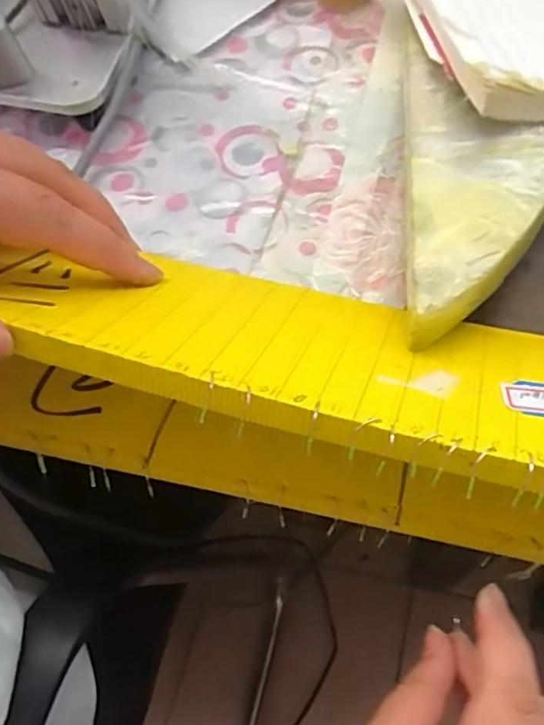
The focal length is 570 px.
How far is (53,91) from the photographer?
0.33 metres

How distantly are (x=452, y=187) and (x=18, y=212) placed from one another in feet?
0.52

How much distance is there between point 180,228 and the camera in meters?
0.30

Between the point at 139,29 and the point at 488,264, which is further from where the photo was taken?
the point at 139,29

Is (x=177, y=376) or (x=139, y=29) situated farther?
(x=139, y=29)

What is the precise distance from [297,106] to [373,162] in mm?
56

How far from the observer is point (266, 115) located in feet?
1.08

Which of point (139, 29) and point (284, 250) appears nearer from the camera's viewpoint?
point (284, 250)

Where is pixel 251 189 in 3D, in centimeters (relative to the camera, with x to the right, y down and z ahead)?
(-0.8, -8.3, 30.8)

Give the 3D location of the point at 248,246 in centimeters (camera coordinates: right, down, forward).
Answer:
(-0.9, -5.3, 29.1)

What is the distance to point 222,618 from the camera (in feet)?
2.61

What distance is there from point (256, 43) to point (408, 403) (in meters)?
0.26

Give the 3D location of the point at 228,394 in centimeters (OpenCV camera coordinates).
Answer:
(-1.3, 1.2, 18.9)

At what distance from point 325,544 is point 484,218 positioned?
686 millimetres

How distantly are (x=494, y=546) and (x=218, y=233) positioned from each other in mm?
194

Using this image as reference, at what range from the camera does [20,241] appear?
0.22m

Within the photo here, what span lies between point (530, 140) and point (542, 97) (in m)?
0.02

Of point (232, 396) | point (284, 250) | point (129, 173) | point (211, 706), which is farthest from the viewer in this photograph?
point (211, 706)

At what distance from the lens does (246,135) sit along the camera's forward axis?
32.4 cm

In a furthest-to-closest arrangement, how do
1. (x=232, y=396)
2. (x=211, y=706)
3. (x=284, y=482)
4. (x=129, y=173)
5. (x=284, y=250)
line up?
(x=211, y=706), (x=129, y=173), (x=284, y=250), (x=284, y=482), (x=232, y=396)

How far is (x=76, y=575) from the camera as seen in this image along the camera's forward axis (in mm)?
328

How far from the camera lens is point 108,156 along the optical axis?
33.2 centimetres

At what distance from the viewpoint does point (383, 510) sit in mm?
207
